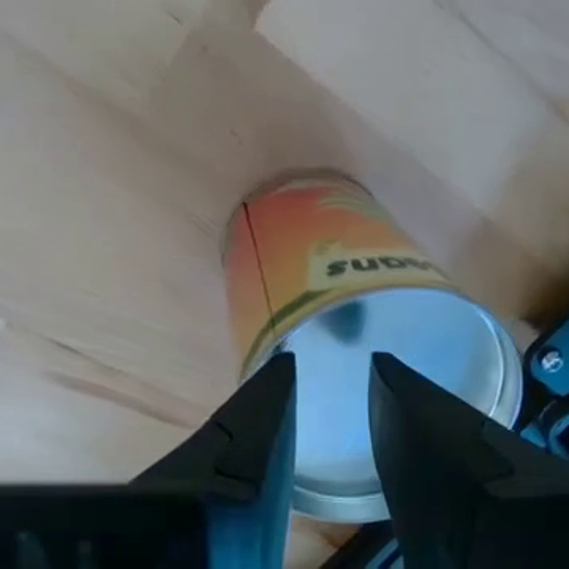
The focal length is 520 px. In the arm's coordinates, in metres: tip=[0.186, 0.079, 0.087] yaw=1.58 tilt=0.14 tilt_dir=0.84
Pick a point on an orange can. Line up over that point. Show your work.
Orange can: at (332, 275)
Going straight down, the gripper lands at: (331, 332)
Offset right in the image ≈ 0.000 m
Offset up in the image ≈ 0.015 m
Image right, in the arm's axes = (cos(yaw), sin(yaw)) = (cos(1.58), sin(1.58)) = (-0.009, 1.000)
Image up, in the arm's axes = (-sin(yaw), cos(yaw)) = (-1.000, -0.009)
Move = offset right × image right + offset up × image up = 0.000 × (-0.009, 1.000) + 0.015 × (-1.000, -0.009) = (-0.015, 0.000) m
New position = tip + move = (0.186, 0.079) + (-0.015, 0.000) = (0.171, 0.079) m
Length of the move = √((-0.015)² + 0.000²) = 0.015 m
Already lined up (within 0.02 m)? 0.015 < 0.02, so yes
